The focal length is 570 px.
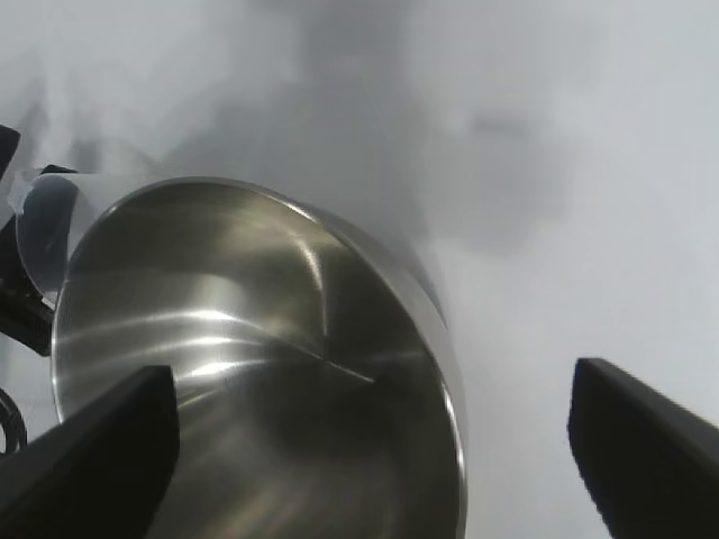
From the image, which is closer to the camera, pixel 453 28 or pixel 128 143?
pixel 453 28

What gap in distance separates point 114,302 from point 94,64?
16.5 cm

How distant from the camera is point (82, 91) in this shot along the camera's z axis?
35.0 cm

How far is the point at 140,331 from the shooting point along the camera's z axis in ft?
0.91

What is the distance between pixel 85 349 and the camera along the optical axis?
25.9 centimetres

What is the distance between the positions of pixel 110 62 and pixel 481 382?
0.28 meters

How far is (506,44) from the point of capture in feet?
0.83

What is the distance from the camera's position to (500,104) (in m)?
0.26

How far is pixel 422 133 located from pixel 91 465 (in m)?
0.21

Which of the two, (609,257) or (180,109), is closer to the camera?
(609,257)

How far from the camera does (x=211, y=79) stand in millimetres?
313

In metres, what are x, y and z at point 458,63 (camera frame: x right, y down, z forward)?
(0.043, -0.087, 0.260)

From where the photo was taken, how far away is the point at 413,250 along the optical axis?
10.82 inches

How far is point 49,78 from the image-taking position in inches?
14.15

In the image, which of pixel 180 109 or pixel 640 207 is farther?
pixel 180 109

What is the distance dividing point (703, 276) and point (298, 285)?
0.18m

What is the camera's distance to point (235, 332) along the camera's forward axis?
308 mm

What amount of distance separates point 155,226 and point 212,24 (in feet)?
0.43

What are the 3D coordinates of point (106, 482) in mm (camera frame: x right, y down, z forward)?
(-41, 36, 92)

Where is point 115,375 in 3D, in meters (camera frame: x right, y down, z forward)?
(-0.116, 0.056, 0.272)
